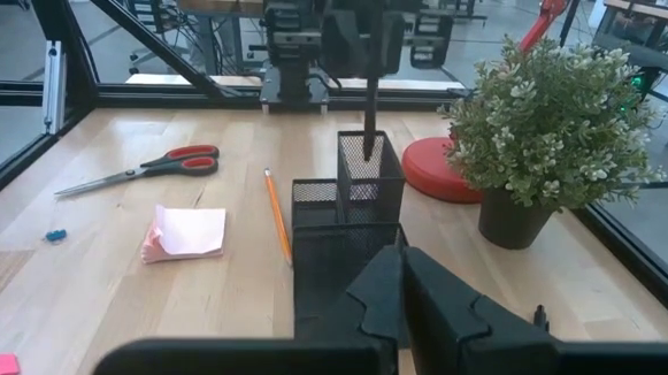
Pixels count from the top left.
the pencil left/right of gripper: Left.
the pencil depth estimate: 0.505 m.
